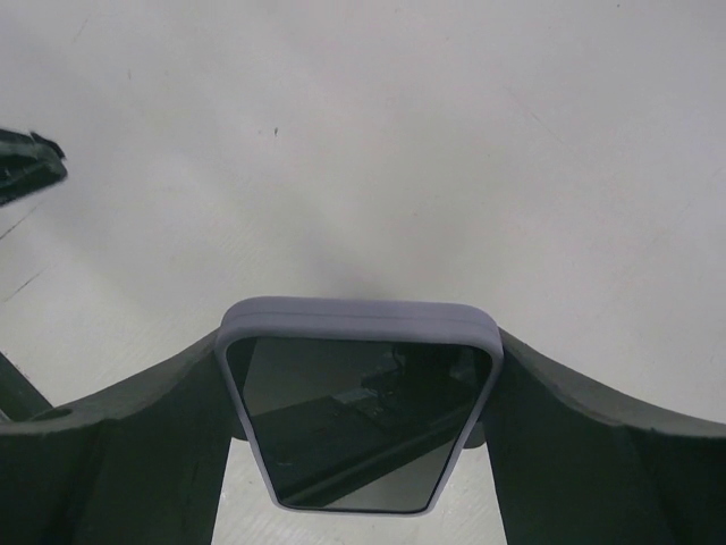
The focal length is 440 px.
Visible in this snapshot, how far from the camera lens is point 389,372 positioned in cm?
12.2

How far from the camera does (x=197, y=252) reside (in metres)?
0.349

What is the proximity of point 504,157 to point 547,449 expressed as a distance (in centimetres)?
33.4

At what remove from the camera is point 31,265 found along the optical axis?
1.111 ft

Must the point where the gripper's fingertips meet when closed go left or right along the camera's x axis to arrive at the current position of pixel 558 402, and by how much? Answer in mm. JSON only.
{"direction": "right", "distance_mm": 37}

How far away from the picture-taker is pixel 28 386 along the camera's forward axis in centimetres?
32.9

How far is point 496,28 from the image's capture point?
0.393m

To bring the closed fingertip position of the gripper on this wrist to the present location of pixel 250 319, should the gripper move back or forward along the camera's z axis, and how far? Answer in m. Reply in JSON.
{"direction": "back", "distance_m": 0.040}

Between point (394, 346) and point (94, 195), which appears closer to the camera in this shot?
point (394, 346)

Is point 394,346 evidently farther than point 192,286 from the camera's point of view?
No

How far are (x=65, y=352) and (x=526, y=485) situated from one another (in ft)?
1.161

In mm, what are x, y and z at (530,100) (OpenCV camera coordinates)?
(146, -157, 387)

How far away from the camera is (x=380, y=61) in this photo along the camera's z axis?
0.380 m

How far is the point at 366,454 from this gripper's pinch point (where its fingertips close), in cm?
4.5

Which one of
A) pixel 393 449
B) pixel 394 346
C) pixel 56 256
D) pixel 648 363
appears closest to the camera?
pixel 394 346

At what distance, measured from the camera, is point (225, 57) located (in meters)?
0.370

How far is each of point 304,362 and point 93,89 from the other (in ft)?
1.189

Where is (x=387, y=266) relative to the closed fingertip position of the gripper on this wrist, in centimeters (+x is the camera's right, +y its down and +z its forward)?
(2.0, -2.8, 21.0)

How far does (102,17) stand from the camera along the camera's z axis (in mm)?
366

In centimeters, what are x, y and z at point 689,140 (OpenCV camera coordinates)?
(29.3, -12.5, 39.5)

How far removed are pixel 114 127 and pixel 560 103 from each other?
1.247 feet

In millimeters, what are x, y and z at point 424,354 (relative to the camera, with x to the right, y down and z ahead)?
(16, 20, 115)

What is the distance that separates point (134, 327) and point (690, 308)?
1.507 feet

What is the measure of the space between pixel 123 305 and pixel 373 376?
0.288 meters

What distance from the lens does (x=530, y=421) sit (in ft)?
0.309

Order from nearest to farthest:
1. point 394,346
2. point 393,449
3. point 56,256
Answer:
point 394,346
point 393,449
point 56,256

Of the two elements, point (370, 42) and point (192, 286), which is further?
point (370, 42)
